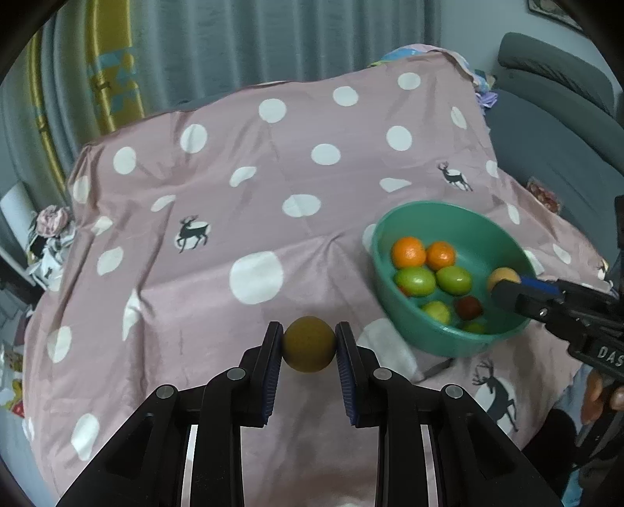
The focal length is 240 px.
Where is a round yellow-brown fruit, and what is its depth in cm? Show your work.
Location: (308, 344)
Endpoints: (284, 333), (333, 357)
Apparent span = sqrt((333 - 284)**2 + (357 - 333)**2) = 55 px
True span ~ 2.5 cm
Depth = focal length * true span / apparent span = 240 * 2.5 / 55 = 10.9 cm
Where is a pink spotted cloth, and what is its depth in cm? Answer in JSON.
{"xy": [224, 218], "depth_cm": 40.2}
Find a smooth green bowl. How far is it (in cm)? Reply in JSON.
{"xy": [484, 247], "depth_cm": 27.4}
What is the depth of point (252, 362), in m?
0.089
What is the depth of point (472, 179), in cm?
48.7
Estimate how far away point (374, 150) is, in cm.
53.4
